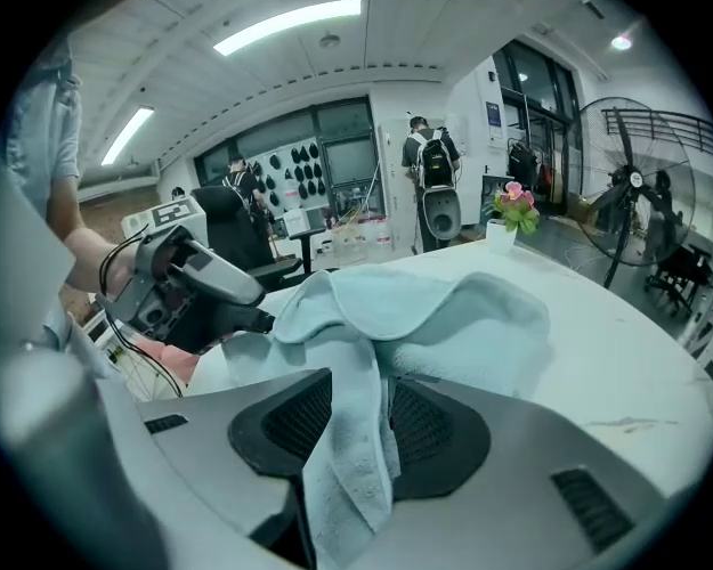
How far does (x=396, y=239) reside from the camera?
252.6 centimetres

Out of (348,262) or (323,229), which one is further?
(348,262)

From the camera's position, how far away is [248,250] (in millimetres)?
863

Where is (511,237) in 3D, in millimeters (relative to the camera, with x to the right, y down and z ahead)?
(331, -102, 286)

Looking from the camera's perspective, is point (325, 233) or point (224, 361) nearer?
point (224, 361)

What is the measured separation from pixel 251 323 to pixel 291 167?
3.421 metres

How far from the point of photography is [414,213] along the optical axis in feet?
7.613

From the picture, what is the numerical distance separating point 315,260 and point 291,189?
116.9 cm

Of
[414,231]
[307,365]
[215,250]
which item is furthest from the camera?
[414,231]

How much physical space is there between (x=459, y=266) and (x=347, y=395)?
30.3 centimetres

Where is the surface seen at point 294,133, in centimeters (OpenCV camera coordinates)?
(-108.2, -263.0, 235.5)

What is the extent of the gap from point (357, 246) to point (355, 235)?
0.602 feet

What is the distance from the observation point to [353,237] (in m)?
2.641

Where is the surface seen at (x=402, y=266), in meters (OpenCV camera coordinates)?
(0.093, -0.038, 0.342)

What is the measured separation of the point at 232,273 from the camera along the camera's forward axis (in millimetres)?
140

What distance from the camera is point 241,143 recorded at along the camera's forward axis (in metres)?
2.348

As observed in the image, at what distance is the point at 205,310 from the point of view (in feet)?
0.496

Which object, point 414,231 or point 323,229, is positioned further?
point 414,231

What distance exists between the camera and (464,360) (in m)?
0.142

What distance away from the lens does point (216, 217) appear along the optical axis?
26.79 inches

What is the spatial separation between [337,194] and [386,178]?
971 millimetres

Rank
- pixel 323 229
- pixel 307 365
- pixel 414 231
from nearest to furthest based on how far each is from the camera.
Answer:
1. pixel 307 365
2. pixel 323 229
3. pixel 414 231

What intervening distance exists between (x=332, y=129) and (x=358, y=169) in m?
0.847
